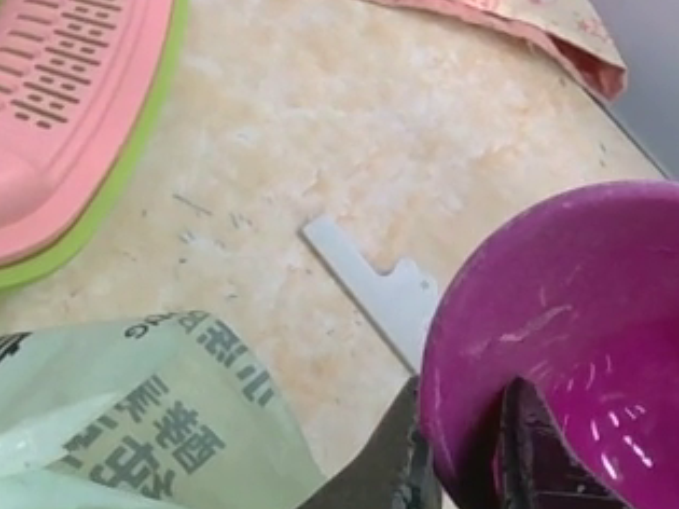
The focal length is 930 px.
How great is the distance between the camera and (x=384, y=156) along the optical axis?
64.9 centimetres

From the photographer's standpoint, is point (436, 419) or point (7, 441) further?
point (7, 441)

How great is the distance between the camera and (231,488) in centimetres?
34.3

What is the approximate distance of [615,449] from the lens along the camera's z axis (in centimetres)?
14.8

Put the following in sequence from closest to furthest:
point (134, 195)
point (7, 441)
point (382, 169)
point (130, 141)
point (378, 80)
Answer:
point (7, 441) → point (130, 141) → point (134, 195) → point (382, 169) → point (378, 80)

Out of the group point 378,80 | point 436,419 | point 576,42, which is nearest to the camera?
point 436,419

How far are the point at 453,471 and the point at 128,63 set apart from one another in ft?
1.28

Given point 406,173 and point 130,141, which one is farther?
point 406,173

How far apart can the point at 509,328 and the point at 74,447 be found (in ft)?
0.58

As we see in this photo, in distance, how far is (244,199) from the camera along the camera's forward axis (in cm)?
58.4

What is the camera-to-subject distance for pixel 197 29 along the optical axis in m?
0.64

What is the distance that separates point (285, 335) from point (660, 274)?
427 millimetres

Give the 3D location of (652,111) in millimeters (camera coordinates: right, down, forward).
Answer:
(282, -130, 814)

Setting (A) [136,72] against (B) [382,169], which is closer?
(A) [136,72]

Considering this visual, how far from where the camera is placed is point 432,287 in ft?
1.93

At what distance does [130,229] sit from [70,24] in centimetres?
12.0

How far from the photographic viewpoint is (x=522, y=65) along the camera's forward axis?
0.76 metres

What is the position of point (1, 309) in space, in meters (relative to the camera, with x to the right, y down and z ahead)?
(-0.167, 0.028, 0.492)

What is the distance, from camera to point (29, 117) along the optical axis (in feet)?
1.43

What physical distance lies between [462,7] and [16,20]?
38.6 centimetres

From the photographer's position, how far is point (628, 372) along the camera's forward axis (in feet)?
0.46

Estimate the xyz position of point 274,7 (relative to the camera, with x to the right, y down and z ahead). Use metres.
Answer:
(-0.043, -0.175, 0.681)

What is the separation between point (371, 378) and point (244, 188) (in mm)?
141
